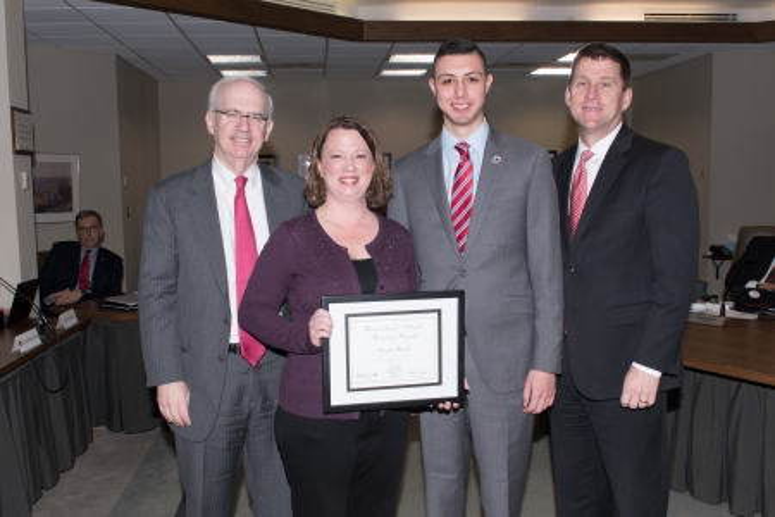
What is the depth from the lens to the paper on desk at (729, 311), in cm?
425.8
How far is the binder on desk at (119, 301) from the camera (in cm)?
507.0
